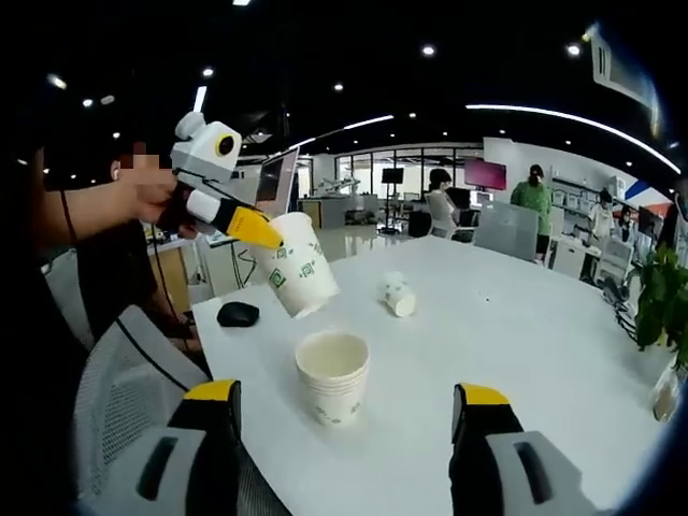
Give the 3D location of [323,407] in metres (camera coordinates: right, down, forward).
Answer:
(-0.023, 0.136, 0.206)

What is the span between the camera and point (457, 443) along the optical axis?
62 mm

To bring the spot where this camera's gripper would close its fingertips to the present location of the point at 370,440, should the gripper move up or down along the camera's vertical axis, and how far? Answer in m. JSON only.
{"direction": "down", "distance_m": 0.133}

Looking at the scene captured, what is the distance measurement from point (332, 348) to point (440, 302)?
0.363m

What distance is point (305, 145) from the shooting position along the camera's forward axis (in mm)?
5112

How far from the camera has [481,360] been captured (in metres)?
0.315

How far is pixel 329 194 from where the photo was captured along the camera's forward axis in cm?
508.7

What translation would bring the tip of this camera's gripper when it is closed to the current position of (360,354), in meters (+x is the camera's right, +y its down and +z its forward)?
(0.004, 0.023, 0.090)

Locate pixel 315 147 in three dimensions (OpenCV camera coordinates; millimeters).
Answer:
(-785, -3357, 5206)

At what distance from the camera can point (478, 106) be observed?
7.451 ft

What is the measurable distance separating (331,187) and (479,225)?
4.193m

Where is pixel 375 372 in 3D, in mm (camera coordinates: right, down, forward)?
(45, 144, 316)

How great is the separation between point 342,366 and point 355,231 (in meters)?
4.577

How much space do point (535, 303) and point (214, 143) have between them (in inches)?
30.30

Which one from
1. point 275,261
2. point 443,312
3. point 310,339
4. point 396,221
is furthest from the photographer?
point 396,221

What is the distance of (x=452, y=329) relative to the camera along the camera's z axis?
40.5 cm

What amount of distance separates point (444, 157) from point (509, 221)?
14.693 ft

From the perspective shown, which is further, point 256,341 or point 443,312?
point 443,312

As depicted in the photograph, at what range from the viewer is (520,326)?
0.387 meters

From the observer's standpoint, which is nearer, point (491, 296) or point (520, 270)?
point (491, 296)

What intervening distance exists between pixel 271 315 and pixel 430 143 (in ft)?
19.410

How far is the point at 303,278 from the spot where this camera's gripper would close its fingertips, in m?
0.096

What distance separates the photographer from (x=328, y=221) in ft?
15.874

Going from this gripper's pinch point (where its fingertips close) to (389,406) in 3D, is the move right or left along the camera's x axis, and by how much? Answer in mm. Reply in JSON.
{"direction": "right", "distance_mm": 46}

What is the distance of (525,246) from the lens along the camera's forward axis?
3.740 ft

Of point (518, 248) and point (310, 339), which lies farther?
point (518, 248)

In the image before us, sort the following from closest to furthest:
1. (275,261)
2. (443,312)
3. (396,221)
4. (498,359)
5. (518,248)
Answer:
1. (275,261)
2. (498,359)
3. (443,312)
4. (518,248)
5. (396,221)
